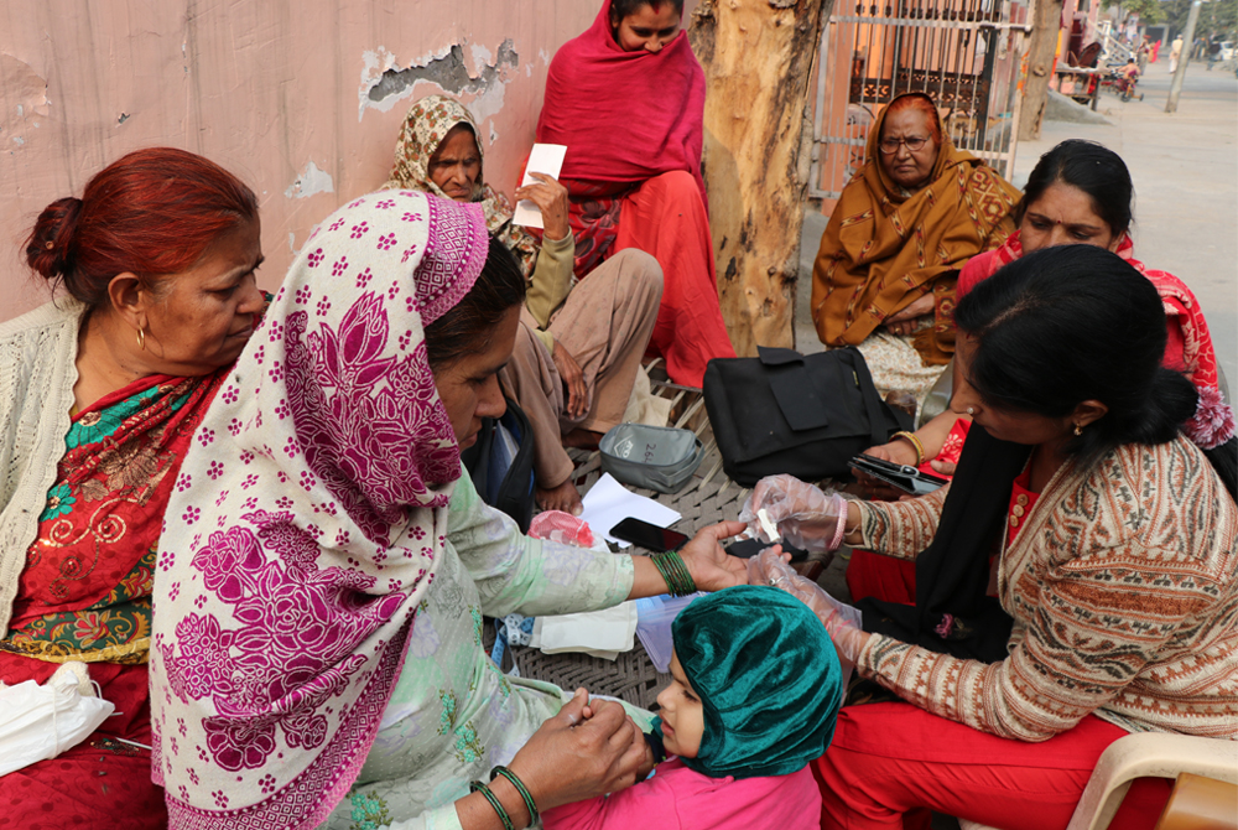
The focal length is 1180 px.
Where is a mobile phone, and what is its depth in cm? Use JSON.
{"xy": [899, 475], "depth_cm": 193.1}
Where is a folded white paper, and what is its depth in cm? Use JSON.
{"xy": [588, 632], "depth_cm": 168.7}
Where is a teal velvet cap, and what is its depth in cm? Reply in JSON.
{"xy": [758, 681], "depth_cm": 129.1}
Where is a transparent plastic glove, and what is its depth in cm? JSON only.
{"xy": [815, 601], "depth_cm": 158.0}
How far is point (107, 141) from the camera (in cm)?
169.2
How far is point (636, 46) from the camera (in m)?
2.739
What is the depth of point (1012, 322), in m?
1.285
